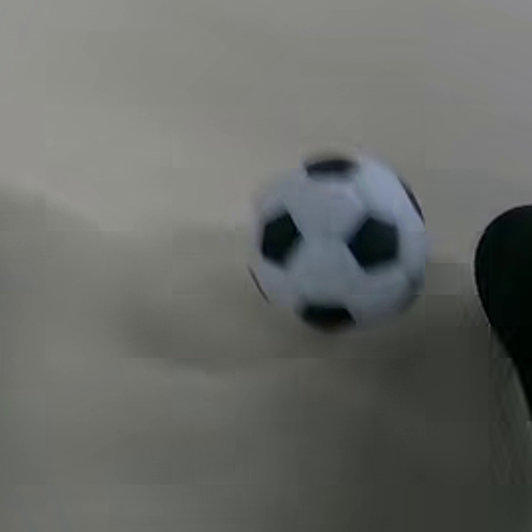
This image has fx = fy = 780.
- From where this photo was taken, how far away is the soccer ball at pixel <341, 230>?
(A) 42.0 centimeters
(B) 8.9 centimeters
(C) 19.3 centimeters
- B
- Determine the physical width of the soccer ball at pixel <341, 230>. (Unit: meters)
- 0.020 meters
